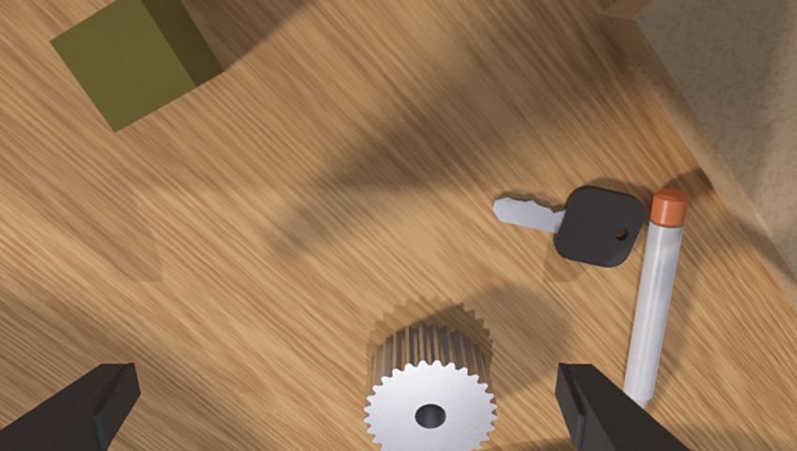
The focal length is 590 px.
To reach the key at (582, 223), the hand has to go right.
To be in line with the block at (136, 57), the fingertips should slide 4 cm left.
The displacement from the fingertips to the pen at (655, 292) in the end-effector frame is 9 cm right, 1 cm up and 2 cm forward.
